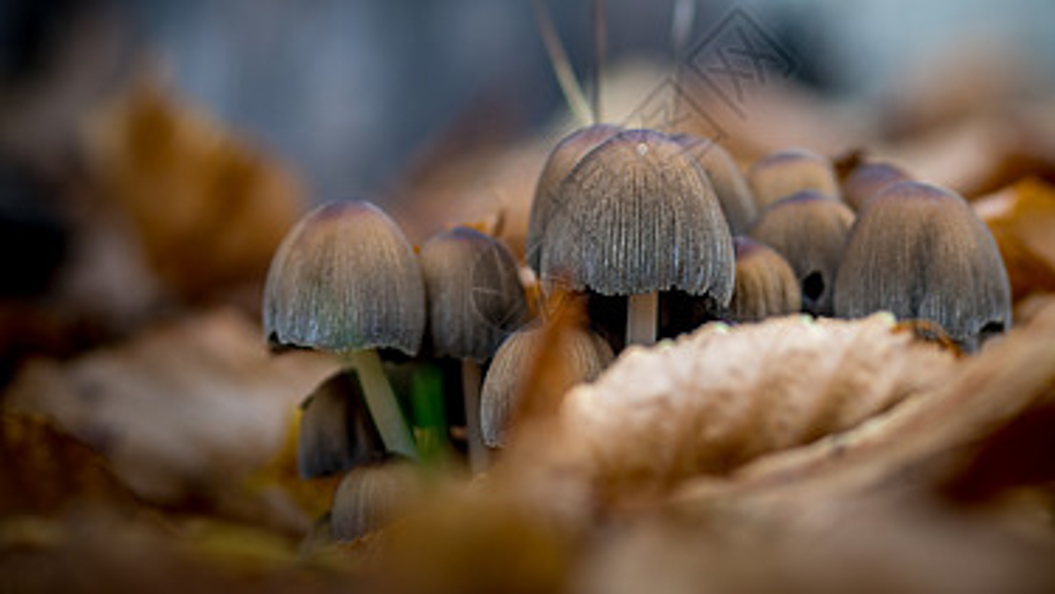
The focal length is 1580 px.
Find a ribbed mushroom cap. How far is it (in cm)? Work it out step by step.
Location: (640, 223)
Edges: (558, 201), (732, 249)
Size in pixels = √((732 − 558)² + (249 − 201)²) = 180 px
Physical size ≈ 2.8 cm
Depth = focal length × physical size / size in pixels = 1580 × 2.8 / 180 = 24.6 cm
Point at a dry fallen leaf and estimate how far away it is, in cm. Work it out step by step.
Location: (732, 401)
Edges: (541, 451), (949, 353)
Size in pixels = √((949 − 541)² + (451 − 353)²) = 420 px
Physical size ≈ 5.7 cm
Depth = focal length × physical size / size in pixels = 1580 × 5.7 / 420 = 21.4 cm
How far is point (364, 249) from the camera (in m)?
0.258
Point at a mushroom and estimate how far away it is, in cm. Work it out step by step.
Location: (350, 299)
Edges: (319, 206), (412, 457)
Size in pixels = √((412 − 319)² + (457 − 206)²) = 268 px
Physical size ≈ 4.3 cm
Depth = focal length × physical size / size in pixels = 1580 × 4.3 / 268 = 25.4 cm
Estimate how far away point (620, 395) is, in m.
0.212
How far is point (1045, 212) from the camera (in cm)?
33.4
